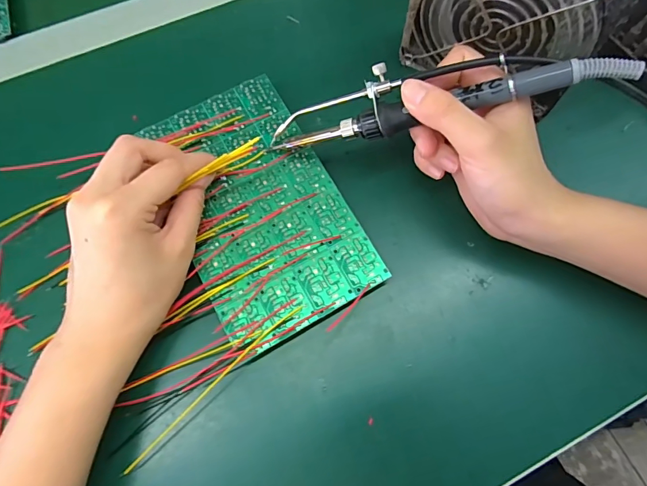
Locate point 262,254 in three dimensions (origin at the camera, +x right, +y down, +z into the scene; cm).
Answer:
(-3.8, 0.7, 26.8)

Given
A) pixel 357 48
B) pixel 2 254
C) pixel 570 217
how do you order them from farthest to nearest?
pixel 357 48, pixel 2 254, pixel 570 217

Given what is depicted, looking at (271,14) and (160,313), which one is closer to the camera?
(160,313)

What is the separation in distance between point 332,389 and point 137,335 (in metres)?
0.113

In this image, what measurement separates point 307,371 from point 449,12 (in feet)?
0.801

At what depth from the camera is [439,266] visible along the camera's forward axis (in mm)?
278

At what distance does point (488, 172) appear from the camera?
8.84 inches

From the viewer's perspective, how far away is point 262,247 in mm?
270

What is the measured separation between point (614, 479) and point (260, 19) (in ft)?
3.648

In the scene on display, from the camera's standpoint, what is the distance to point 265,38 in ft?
1.114

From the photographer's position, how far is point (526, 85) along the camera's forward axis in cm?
22.7

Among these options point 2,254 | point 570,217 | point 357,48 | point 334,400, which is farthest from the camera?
point 357,48

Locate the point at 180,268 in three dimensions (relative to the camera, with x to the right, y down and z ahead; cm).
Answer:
(-8.2, 1.4, 24.9)

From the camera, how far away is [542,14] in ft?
0.762

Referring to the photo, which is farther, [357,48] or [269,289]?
[357,48]

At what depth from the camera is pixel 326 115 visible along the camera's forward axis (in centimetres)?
31.1

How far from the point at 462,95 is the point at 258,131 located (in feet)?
0.458

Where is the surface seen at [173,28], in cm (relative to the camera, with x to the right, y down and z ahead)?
(-12.4, -17.9, 34.4)

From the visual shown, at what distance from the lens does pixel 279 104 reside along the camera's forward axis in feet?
0.982

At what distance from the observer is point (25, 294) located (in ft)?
0.909

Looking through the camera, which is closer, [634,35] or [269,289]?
[269,289]

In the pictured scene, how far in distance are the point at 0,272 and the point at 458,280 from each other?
0.296 metres

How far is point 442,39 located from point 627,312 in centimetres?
21.4
